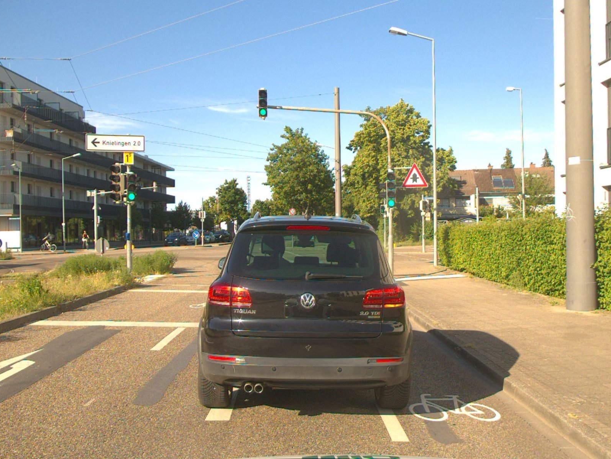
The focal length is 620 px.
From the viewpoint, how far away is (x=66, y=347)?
26.4 ft

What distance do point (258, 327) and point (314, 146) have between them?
62484mm

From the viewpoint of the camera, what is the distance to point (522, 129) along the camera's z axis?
1236 inches

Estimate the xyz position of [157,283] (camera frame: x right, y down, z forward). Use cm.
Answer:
(-427, 149, 1792)

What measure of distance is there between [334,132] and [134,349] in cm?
4482

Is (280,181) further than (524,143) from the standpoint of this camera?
Yes

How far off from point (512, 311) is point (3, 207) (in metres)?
55.0

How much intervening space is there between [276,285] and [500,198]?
7124 cm

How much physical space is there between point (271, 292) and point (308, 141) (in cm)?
6495

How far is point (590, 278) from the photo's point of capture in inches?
418

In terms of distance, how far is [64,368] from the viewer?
692cm

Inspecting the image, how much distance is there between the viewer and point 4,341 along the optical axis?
837 cm

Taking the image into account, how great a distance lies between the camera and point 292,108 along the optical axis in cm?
1964

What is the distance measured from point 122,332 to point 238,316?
507cm

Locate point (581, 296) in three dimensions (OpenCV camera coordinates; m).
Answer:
(4.80, 1.11, 10.65)

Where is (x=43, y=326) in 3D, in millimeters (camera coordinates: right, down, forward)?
(-4055, 1431, 9637)

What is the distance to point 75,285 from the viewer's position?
542 inches

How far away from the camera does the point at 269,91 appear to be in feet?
63.6

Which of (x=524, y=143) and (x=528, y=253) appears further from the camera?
(x=524, y=143)

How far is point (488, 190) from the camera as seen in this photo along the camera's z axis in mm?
71836

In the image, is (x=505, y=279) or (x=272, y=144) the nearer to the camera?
(x=505, y=279)

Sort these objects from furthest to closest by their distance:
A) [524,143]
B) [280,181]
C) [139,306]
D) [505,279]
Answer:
[280,181], [524,143], [505,279], [139,306]

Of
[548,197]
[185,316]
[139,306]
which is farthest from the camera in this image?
[548,197]
